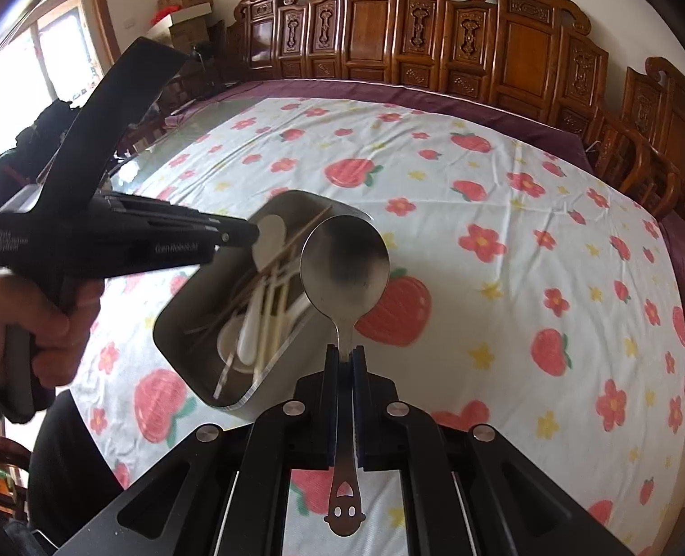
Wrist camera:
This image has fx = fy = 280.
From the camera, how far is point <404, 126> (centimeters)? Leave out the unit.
47
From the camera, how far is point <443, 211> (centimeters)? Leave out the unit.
32
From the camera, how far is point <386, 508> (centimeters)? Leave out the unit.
15
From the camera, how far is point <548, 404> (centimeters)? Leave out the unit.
18
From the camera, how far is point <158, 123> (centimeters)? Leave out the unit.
127
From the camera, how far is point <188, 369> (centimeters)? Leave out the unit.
22
